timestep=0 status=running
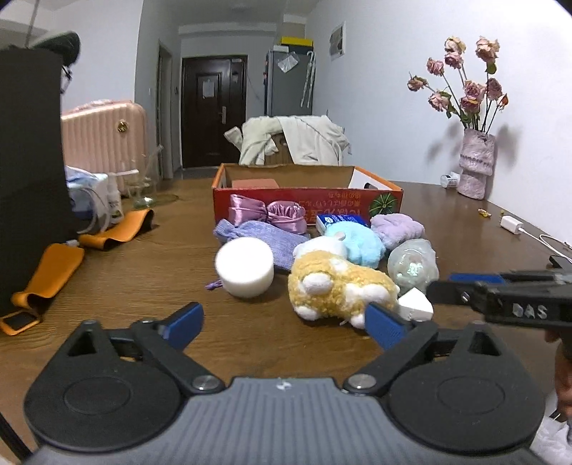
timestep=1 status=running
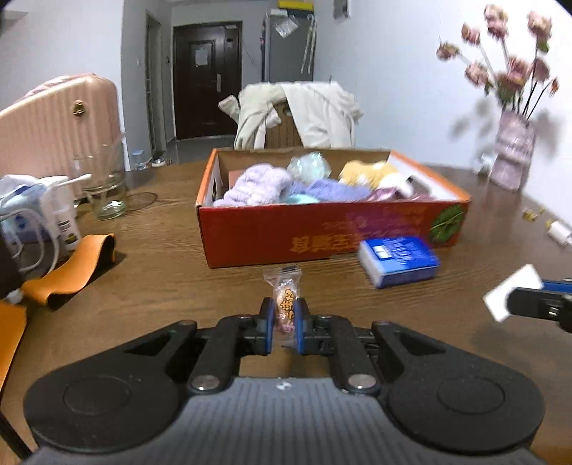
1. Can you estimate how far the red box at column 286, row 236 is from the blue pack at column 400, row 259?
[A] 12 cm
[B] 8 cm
[A]
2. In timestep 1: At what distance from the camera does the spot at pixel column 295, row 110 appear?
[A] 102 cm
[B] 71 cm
[A]
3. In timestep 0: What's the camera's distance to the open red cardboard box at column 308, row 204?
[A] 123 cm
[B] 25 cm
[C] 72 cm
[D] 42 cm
[D]
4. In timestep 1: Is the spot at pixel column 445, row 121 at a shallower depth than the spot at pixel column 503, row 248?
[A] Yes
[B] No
[B]
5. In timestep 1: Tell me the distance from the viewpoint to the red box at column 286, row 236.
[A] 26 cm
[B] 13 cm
[A]
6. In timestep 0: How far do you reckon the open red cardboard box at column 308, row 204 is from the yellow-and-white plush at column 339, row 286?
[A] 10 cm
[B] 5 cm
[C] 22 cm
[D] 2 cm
[C]
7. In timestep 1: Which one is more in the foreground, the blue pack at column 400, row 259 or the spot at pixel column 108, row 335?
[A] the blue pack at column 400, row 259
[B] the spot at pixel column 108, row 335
[B]
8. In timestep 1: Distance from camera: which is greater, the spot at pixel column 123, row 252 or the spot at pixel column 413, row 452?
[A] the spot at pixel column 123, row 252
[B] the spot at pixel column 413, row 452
[A]
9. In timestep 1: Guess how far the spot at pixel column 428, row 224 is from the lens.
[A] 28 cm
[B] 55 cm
[A]
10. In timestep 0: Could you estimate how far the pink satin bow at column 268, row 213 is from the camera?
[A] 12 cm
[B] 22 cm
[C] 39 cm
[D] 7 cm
[C]
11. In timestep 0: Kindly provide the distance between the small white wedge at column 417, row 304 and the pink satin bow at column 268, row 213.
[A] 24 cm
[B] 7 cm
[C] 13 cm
[A]
